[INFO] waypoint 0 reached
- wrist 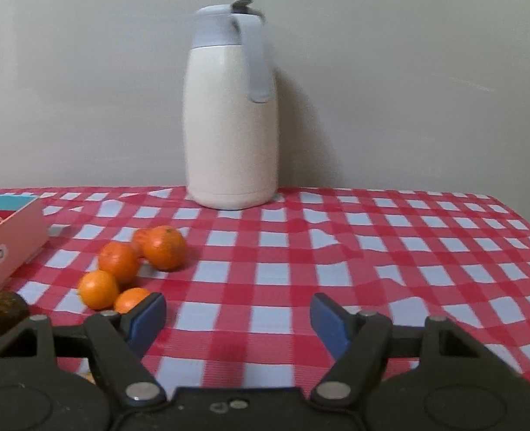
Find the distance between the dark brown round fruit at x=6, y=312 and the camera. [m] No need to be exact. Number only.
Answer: 0.18
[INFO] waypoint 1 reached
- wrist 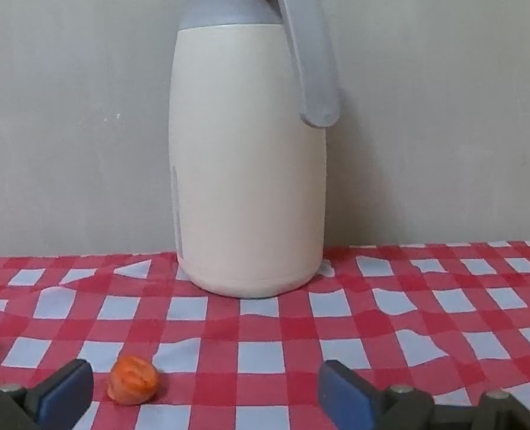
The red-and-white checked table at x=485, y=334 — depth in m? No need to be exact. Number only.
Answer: 0.29
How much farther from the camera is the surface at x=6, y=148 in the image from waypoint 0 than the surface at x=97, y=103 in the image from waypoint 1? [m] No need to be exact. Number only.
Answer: 0.10
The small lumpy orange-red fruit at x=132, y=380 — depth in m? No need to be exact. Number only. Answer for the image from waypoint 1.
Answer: 0.23
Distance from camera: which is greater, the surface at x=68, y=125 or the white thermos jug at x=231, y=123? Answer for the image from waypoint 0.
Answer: surface at x=68, y=125
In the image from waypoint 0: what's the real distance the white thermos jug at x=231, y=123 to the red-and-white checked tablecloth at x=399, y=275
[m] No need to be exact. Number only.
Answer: 0.25
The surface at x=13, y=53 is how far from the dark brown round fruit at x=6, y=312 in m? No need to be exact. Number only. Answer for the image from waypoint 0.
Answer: 0.56
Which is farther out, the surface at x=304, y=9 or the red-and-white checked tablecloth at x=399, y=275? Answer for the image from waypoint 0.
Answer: surface at x=304, y=9
